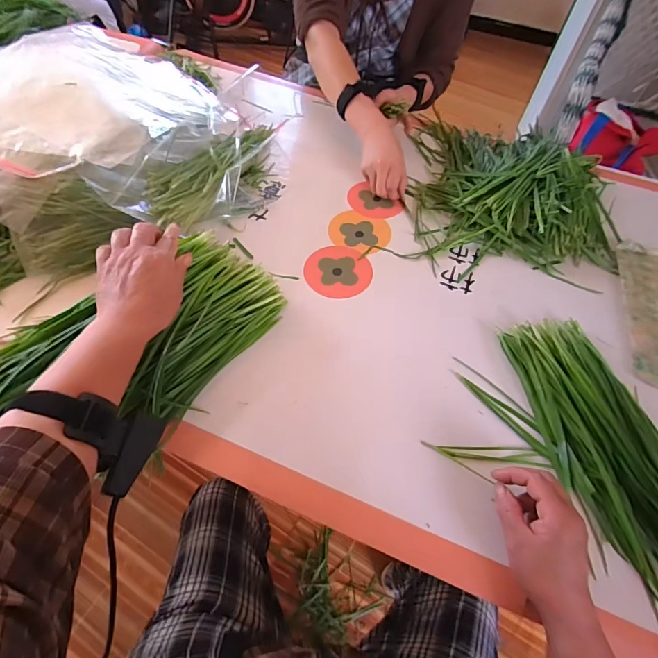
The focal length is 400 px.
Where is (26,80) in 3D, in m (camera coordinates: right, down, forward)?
(-0.389, -0.319, 0.519)

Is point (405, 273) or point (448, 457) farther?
point (405, 273)

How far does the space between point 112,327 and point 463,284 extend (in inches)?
17.34

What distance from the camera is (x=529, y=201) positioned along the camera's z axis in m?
0.606

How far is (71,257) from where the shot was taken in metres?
0.520

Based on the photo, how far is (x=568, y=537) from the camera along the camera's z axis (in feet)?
1.114

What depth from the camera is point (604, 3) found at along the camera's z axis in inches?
52.46

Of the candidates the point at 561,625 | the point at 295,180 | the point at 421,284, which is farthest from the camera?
the point at 295,180

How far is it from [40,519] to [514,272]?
59.5cm

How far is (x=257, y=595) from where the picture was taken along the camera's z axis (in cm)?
52.4

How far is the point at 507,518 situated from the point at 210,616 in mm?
366

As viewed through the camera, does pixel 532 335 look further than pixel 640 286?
No

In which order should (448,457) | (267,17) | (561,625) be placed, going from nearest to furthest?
(561,625), (448,457), (267,17)

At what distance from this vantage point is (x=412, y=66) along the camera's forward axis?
0.904 m

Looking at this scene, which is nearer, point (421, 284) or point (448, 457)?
point (448, 457)

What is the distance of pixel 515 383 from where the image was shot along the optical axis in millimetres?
475

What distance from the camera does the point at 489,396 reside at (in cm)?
47.5

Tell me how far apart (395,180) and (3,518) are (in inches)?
23.88

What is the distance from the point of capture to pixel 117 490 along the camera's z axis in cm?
32.6

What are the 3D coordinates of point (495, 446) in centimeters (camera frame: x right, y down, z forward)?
(18.3, 12.9, 44.4)

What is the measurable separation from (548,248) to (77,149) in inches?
25.36

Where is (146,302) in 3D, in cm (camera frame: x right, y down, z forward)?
(-16.8, -2.5, 37.1)

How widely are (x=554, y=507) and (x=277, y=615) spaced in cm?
38.8
